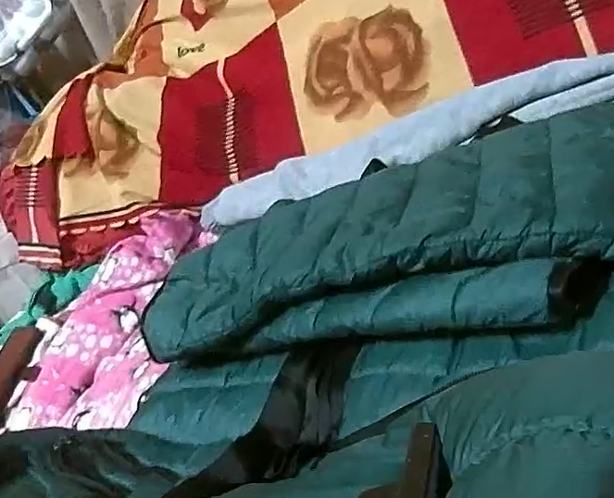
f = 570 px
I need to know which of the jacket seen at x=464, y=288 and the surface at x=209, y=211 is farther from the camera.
the surface at x=209, y=211
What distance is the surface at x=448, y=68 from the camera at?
About 63.3 cm from the camera.
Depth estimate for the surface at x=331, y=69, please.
Around 75.8 cm.
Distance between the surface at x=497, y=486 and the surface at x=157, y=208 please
Roughly 85.2 cm in a straight line.
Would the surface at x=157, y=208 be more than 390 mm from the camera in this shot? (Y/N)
Y
